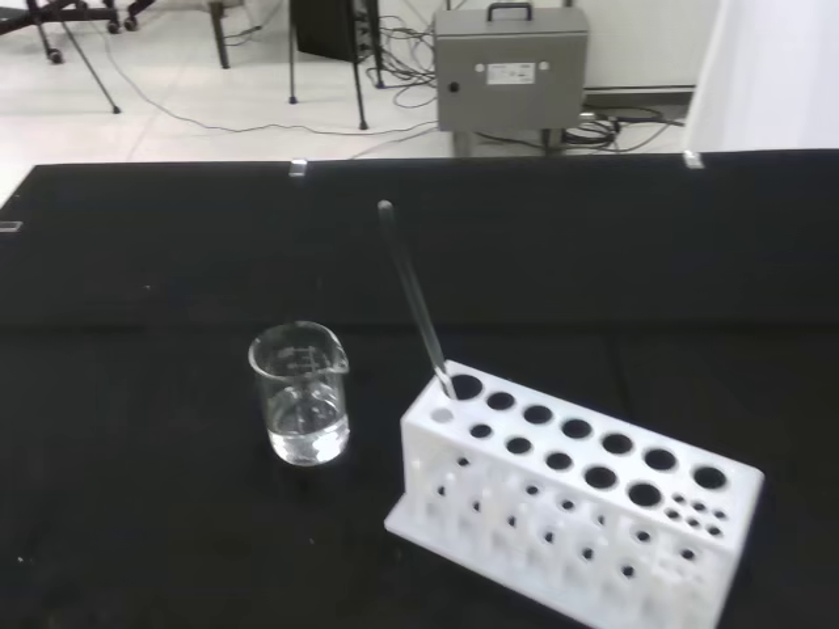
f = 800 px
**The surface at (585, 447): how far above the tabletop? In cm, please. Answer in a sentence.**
It's 9.0cm up.

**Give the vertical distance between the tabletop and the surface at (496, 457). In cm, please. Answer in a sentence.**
Its height is 8.9cm.

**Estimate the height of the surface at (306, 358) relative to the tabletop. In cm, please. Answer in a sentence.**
It's 6.1cm up.

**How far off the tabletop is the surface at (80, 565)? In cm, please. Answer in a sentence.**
It's 0.0cm up.

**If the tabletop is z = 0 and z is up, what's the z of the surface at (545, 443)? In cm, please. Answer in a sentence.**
It's 8.9cm up.

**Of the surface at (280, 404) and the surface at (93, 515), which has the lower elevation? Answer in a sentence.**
It's the surface at (93, 515).

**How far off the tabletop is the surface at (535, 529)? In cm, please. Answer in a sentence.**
Its height is 4.1cm.

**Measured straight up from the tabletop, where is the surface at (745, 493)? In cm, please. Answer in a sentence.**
It's 8.8cm up.

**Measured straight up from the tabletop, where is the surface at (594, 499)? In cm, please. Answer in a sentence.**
It's 8.9cm up.

